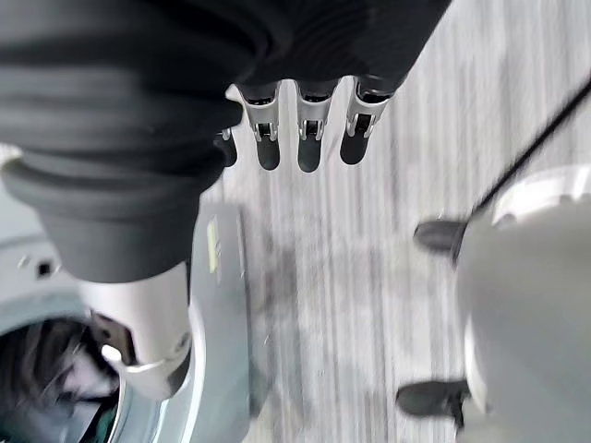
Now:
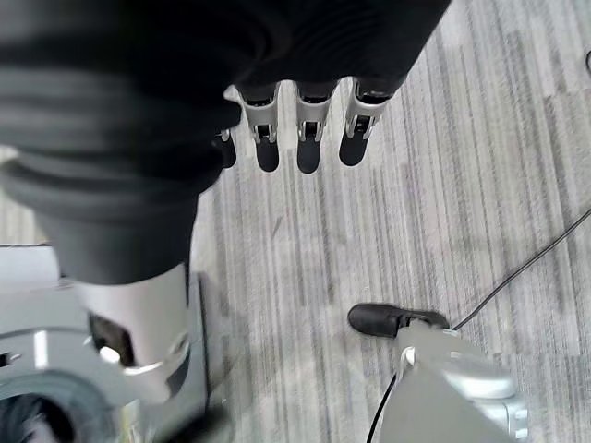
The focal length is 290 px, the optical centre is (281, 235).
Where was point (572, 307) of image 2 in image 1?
out of view
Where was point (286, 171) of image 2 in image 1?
hidden
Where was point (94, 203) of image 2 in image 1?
on the gripper
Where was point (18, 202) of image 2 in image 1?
on the gripper
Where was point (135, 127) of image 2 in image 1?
on the gripper
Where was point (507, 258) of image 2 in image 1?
out of view
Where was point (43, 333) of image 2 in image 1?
hidden
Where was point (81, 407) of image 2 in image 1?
hidden
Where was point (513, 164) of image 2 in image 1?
out of view
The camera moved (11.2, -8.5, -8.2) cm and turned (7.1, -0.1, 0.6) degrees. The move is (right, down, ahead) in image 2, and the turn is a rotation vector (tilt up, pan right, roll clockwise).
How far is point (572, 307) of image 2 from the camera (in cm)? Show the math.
Match in image 1: out of view, so can't triangulate
Depth by eye: about 50.5 cm
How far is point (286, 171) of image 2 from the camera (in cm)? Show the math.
Match in image 1: hidden, so can't triangulate
Depth by eye: about 67.2 cm
